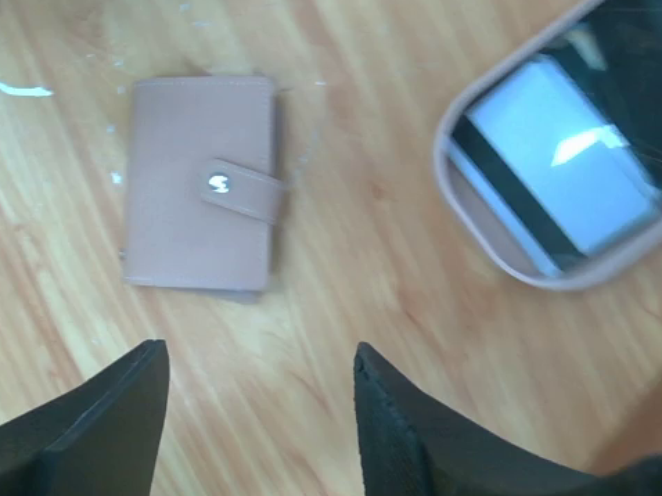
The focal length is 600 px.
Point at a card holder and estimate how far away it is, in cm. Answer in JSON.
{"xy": [204, 197], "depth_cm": 29.5}
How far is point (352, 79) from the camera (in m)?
0.306
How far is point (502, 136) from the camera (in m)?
0.272
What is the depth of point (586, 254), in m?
0.276
